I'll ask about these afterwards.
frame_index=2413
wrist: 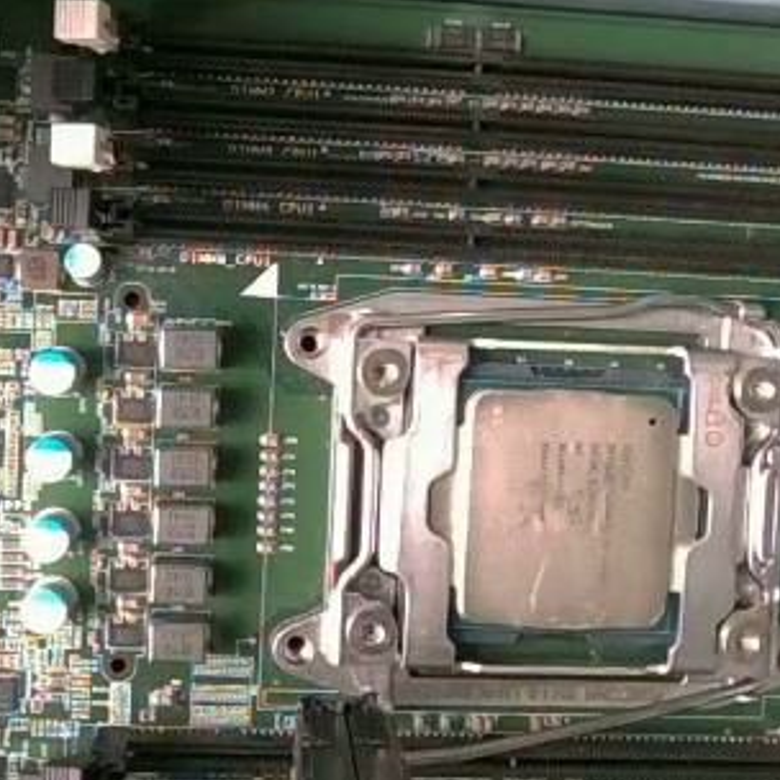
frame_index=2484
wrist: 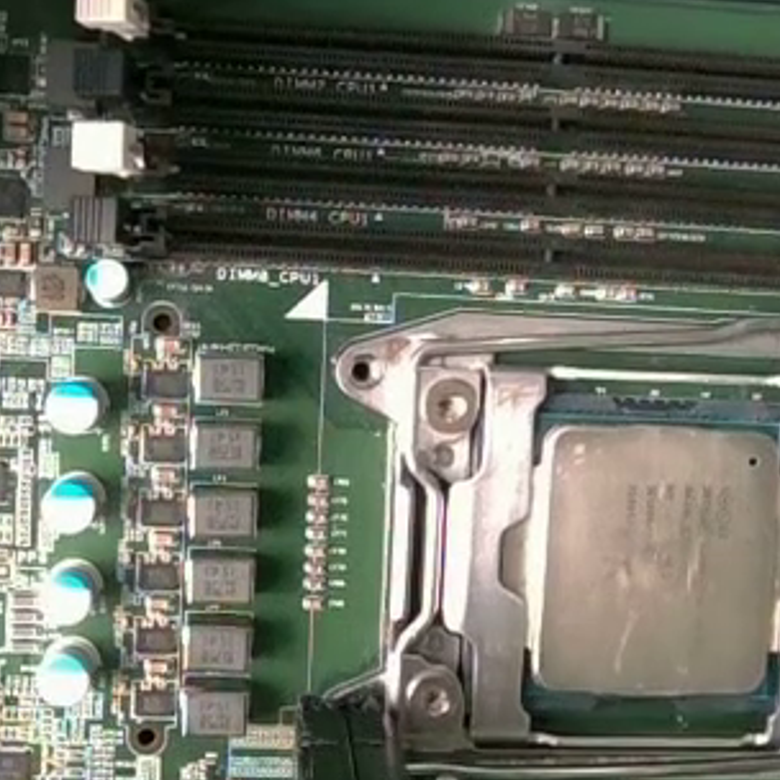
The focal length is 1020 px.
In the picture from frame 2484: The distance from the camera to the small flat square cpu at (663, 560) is 6.4 inches.
